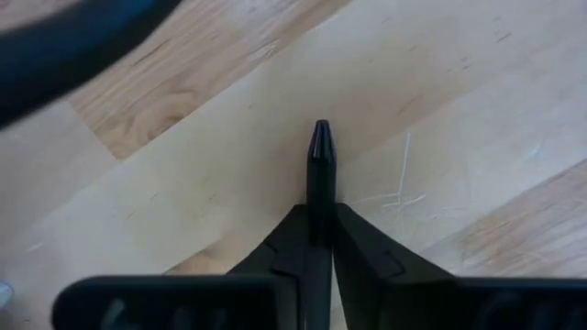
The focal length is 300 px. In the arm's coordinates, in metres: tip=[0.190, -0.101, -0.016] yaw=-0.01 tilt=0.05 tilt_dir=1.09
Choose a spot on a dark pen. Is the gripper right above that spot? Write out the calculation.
Dark pen: at (320, 170)
Going straight down, the gripper lands at: (323, 219)
Error right in the image ≈ -0.002 m
Error up in the image ≈ 0.022 m
Image right, in the arm's axes = (cos(yaw), sin(yaw)) = (cos(-0.01), sin(-0.01)) = (1.000, -0.010)
Image up, in the arm's axes = (-sin(yaw), cos(yaw)) = (0.010, 1.000)
Move = error right × image right + error up × image up = -0.002 × (1.000, -0.010) + 0.022 × (0.010, 1.000) = (-0.002, 0.022) m
New position = tip + move = (0.190, -0.101) + (-0.002, 0.022) = (0.188, -0.079) m
Length of the move = √((-0.002)² + 0.022²) = 0.022 m
Lined up (within 0.02 m)? 0.022 ≥ 0.02, so no
